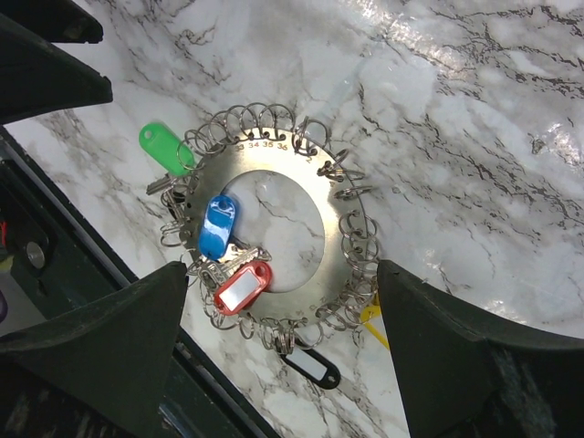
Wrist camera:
**Question:** Right or left — which way should the gripper go to back away from the blue tag?
**Answer:** right

**Question:** On screen, relative to the red-tagged key, is the blue tag up or down?
**Answer:** up

**Question:** keeping the gripper still, which horizontal direction in the frame should the red-tagged key go to line up with it?
**Answer:** right

